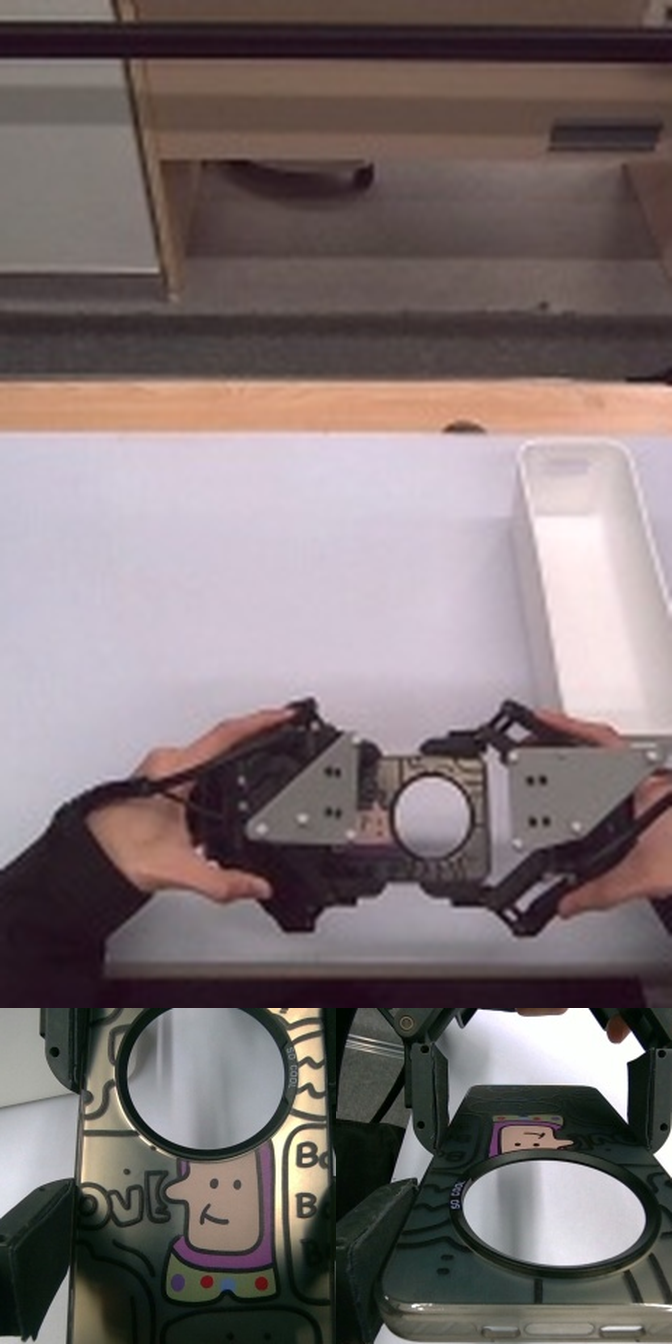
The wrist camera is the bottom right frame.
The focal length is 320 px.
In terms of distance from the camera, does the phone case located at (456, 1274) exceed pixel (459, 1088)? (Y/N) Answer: N
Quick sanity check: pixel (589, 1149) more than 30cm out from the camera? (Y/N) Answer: N
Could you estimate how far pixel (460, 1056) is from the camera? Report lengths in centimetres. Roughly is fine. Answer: Roughly 29cm.
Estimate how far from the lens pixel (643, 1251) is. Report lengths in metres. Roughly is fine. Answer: Roughly 0.07m from the viewpoint.
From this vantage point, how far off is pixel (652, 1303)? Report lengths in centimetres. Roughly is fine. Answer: Around 6cm.
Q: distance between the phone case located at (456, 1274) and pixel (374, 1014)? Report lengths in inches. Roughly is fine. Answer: Best guess: 68in.
